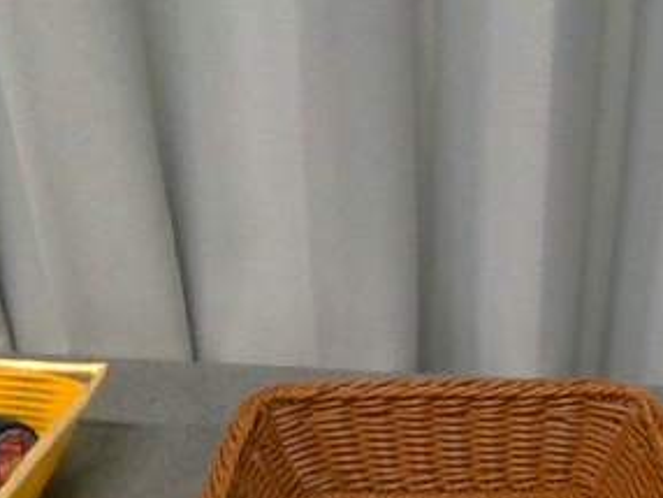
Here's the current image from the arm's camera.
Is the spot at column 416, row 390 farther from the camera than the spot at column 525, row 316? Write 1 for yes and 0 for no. 0
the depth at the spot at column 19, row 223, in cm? 72
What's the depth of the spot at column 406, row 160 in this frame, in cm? 64
